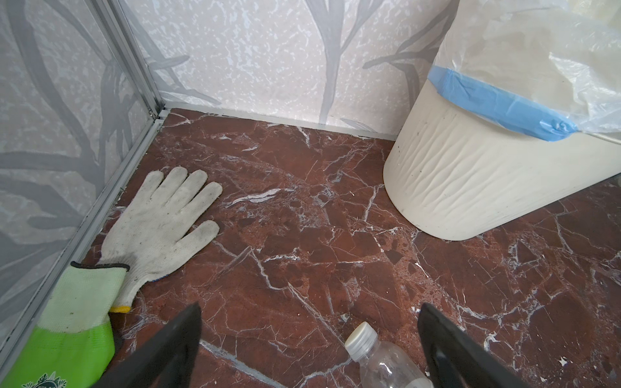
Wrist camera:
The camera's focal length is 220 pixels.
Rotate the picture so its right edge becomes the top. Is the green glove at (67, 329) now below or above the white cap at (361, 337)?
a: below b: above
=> a: below
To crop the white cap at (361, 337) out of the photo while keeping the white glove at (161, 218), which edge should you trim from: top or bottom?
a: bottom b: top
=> a: bottom
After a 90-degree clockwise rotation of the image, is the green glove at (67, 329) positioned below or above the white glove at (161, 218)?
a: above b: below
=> a: above
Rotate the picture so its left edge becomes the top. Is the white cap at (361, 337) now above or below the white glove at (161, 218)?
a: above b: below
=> b: below
